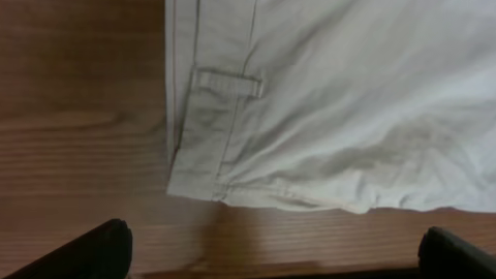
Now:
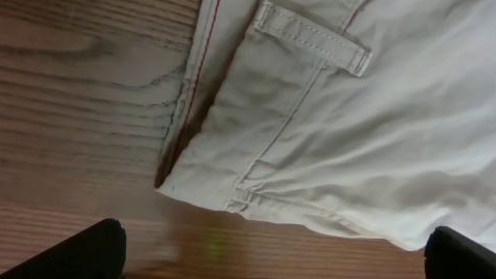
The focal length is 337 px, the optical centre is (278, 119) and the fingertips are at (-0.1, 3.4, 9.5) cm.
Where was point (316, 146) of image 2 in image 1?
[253, 144]
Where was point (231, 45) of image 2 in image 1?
[185, 98]
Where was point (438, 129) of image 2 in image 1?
[323, 117]
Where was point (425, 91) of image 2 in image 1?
[308, 96]
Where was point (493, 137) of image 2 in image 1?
[359, 114]
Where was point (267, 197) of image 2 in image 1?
[236, 186]
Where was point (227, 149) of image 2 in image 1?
[199, 156]
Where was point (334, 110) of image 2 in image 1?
[256, 120]
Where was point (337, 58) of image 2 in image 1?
[243, 90]
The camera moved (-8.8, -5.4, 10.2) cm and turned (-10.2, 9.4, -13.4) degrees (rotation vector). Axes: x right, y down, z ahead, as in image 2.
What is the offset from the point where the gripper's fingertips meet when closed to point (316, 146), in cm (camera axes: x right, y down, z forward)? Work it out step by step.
In image 1: (253, 144)
Lens distortion: small
Corrected for the turn = (253, 144) rotated by (10.2, -9.4, 13.4) degrees = (198, 71)
Disparity in x = 198 - 316 = -118 px
Pixels from centre = 198 - 278 = -80 px
Depth = (focal length * move right - pixels from centre * move ahead) / disparity = (337 * (-8.8) - (-80) * 10.2) / (-118) = (-2965.6 - (-816)) / (-118) = -2149.6 / (-118) = 18.2 cm
Right of the camera = (x - centre x) * depth / focal length = (316 - 278) * 18.2 / 337 = 2.1 cm
Down from the camera = (y - centre y) * depth / focal length = (146 - 119) * 18.2 / 337 = 1.5 cm
From the fingertips = (right, down, depth) - fingertips = (2.1, 1.5, 18.2) - (-0.1, 3.4, 9.5) = (2.2, -1.9, 8.7) cm
If I closed now, would that point be between the fingertips? no
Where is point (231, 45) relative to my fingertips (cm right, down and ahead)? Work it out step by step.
In image 1: (185, 98)
Lens distortion: small
Corrected for the turn = (185, 98) rotated by (10.2, -9.4, 13.4) degrees = (134, 3)
Disparity in x = 134 - 231 = -97 px
Pixels from centre = 134 - 278 = -144 px
Depth = (focal length * move right - pixels from centre * move ahead) / disparity = (337 * (-8.8) - (-144) * 10.2) / (-97) = (-2965.6 - (-1468.8)) / (-97) = -1496.8 / (-97) = 15.4 cm
Right of the camera = (x - centre x) * depth / focal length = (231 - 278) * 15.4 / 337 = -2.1 cm
Down from the camera = (y - centre y) * depth / focal length = (45 - 119) * 15.4 / 337 = -3.4 cm
From the fingertips = (right, down, depth) - fingertips = (-2.1, -3.4, 15.4) - (-0.1, 3.4, 9.5) = (-2.0, -6.8, 5.9) cm
If I closed now, would that point be between the fingertips? no
